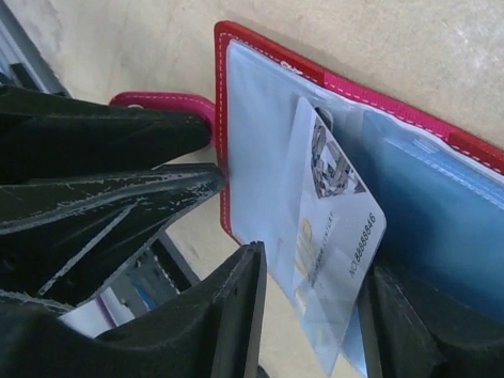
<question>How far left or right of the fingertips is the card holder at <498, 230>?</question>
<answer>Should be 0.046 meters right.</answer>
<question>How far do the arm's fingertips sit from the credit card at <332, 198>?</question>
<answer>Something like 0.019 meters.</answer>
